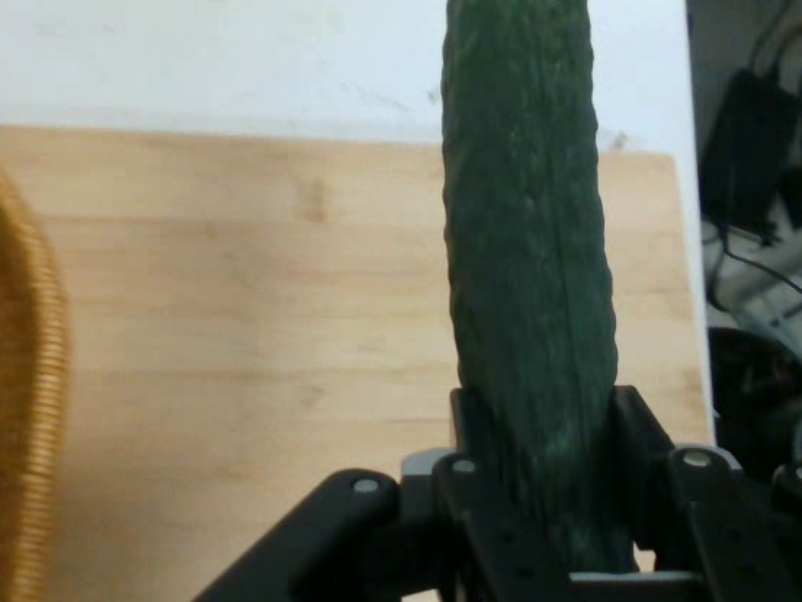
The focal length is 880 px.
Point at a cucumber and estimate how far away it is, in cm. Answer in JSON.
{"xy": [531, 308], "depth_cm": 18.7}
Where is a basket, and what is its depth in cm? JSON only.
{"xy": [2, 422], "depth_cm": 35.7}
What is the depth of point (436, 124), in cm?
47.1
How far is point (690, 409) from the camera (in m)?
0.423
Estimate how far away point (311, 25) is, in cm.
47.8
